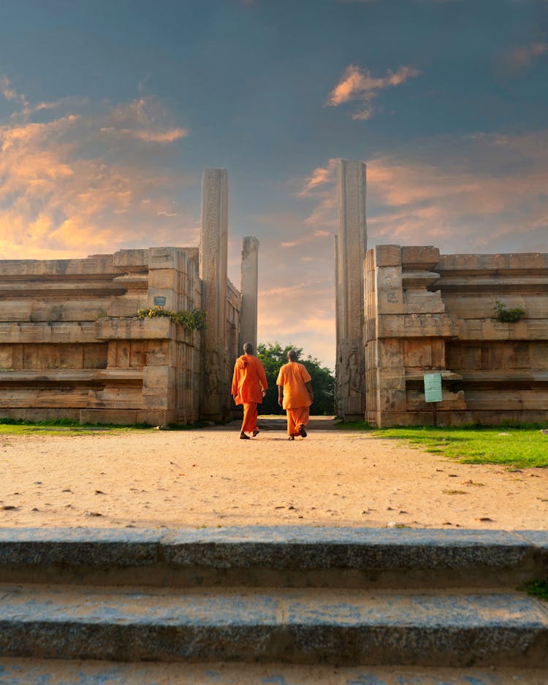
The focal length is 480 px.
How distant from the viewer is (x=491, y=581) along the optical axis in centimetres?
256

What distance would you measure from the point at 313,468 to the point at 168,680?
3.75 meters

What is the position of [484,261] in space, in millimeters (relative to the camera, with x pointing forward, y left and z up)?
(13242, -5845, 2247)

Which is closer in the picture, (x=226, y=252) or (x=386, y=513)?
(x=386, y=513)

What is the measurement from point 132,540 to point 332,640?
3.84ft

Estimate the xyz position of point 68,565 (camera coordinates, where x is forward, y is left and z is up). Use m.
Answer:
(2.61, 1.13, -1.22)

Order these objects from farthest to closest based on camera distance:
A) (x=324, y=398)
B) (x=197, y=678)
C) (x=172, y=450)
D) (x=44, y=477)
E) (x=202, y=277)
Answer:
(x=324, y=398) > (x=202, y=277) > (x=172, y=450) > (x=44, y=477) > (x=197, y=678)

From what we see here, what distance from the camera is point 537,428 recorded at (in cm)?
1094

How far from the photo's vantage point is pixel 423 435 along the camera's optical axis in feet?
31.1

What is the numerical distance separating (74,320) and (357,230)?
30.5 ft

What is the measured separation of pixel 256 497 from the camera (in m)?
3.96

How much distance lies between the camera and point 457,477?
4934mm

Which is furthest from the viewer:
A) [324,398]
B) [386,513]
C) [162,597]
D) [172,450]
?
[324,398]

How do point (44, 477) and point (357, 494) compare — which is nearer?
point (357, 494)

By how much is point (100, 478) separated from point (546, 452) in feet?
18.0

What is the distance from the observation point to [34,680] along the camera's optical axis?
6.72 ft

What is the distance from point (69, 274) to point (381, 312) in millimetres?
9252

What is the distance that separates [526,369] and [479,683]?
12.0 metres

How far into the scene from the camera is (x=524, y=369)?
41.2ft

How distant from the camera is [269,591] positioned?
2.53 m

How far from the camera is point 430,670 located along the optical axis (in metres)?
2.13

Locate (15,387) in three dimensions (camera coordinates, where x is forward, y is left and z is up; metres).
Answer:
(13.61, 7.39, -1.29)
